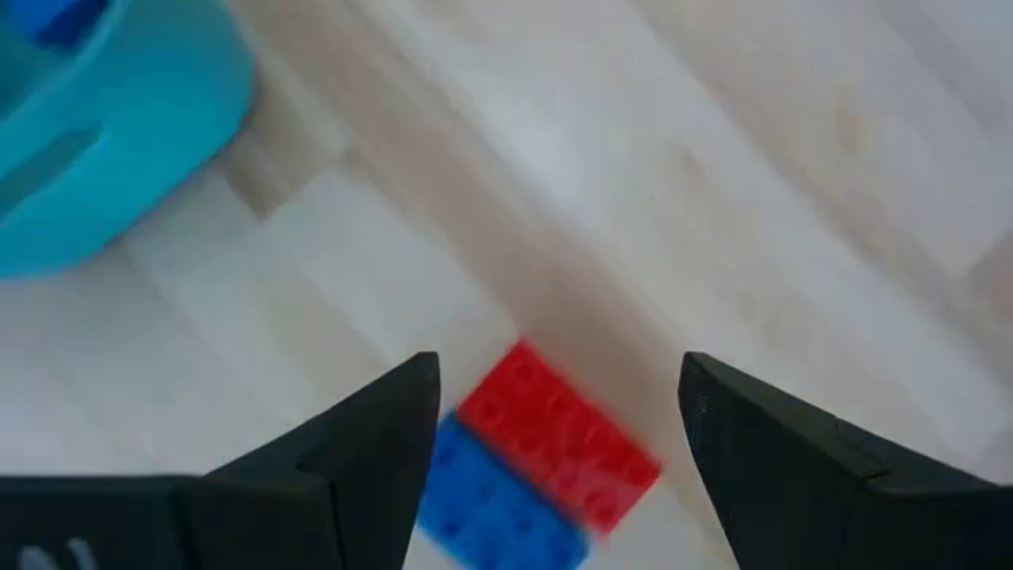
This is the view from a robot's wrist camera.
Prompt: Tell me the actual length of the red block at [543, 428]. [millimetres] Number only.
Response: 61

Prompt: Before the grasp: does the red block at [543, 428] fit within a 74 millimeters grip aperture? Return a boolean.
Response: True

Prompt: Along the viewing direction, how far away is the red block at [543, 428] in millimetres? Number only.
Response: 161

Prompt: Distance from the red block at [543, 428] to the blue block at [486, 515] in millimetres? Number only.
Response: 32

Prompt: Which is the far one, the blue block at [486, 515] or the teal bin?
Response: blue block

